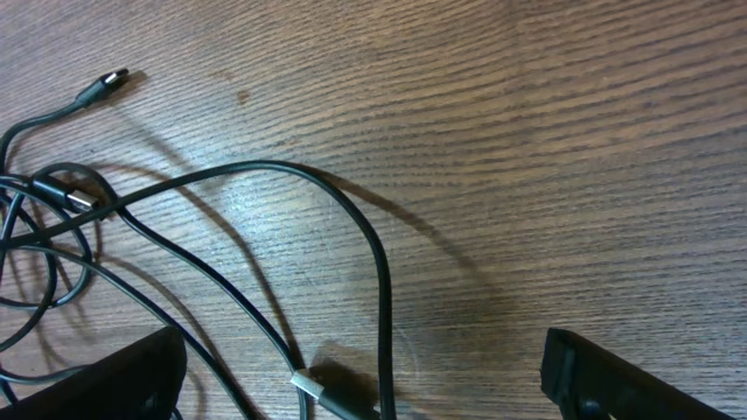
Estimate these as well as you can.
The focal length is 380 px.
To be level with the small plug at pixel (112, 81), the gripper must still advance nine centimetres.
You point straight at the small plug at pixel (112, 81) after moving eleven centimetres to the left and five centimetres up.
